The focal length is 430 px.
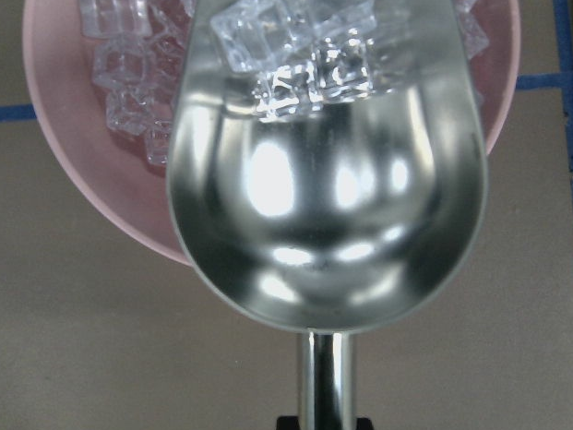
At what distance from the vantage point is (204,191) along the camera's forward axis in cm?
14.6

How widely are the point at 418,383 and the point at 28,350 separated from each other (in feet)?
0.790

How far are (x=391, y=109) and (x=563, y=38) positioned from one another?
0.195m

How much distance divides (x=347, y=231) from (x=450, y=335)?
0.159 metres

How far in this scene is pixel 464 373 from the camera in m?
0.264

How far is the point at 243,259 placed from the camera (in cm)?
13.8

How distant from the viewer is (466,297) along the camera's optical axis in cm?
26.4

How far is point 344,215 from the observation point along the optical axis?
14.7 cm

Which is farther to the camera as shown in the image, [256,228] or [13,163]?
[13,163]

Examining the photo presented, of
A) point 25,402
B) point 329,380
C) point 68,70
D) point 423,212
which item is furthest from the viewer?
point 25,402

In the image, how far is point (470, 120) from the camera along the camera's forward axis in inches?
5.76

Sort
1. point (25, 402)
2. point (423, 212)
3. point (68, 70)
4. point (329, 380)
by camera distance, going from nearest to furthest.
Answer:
point (329, 380)
point (423, 212)
point (68, 70)
point (25, 402)

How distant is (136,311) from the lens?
0.263 metres

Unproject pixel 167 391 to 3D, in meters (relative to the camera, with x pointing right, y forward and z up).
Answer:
(-0.073, 0.263, -0.108)

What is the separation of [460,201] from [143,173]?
148 mm

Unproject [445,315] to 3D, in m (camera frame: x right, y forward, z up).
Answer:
(0.098, 0.264, -0.062)

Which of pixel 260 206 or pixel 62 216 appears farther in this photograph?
pixel 62 216

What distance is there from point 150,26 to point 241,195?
0.115 m

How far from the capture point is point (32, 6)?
0.576ft

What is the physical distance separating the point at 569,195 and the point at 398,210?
18.5 cm

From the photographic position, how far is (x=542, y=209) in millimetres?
266

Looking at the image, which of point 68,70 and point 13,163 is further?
point 13,163

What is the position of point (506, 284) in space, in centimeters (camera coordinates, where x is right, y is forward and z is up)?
(13.6, 26.5, -4.3)
